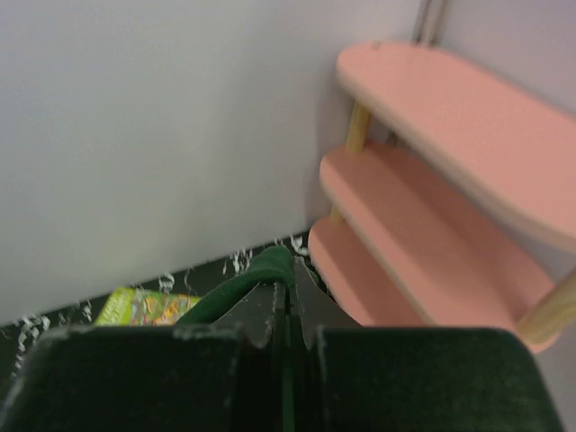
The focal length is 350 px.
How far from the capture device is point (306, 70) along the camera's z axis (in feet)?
1.565

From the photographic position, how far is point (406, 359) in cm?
3.2

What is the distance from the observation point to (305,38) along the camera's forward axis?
44.5 cm

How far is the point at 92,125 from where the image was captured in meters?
0.411

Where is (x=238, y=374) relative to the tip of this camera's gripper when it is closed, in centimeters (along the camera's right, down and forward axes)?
(-0.4, -0.3, -11.2)

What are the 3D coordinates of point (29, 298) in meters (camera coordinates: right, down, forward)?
(-0.416, 0.124, 0.553)

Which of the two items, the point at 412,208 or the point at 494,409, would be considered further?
the point at 412,208

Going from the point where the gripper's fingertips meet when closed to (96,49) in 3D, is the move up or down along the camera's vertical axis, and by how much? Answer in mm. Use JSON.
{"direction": "up", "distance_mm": 196}

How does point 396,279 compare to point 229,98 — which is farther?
point 229,98

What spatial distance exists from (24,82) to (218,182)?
0.863ft

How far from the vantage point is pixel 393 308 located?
1.878 feet

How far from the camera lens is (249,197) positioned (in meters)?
0.599

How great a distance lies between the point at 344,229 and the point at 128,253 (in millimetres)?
389

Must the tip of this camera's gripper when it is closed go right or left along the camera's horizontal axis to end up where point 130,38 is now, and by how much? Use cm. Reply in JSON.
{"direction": "left", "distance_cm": 16.7}

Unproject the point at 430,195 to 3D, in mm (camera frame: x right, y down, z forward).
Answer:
(207, -36, 522)

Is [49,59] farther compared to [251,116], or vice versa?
[251,116]

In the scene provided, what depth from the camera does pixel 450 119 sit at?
1.138ft

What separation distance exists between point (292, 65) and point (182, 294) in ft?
1.353

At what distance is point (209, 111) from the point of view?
0.460m

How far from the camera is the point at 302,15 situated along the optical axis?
16.67 inches

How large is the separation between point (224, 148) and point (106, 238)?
0.750ft

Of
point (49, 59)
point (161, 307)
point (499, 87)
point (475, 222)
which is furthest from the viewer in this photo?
point (161, 307)

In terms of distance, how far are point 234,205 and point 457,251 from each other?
34.9 cm

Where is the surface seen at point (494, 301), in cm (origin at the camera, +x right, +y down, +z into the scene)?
(22.8, 9.2, 39.2)

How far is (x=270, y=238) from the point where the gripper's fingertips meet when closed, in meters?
0.551

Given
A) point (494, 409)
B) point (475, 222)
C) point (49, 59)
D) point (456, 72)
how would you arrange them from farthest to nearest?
1. point (475, 222)
2. point (456, 72)
3. point (49, 59)
4. point (494, 409)
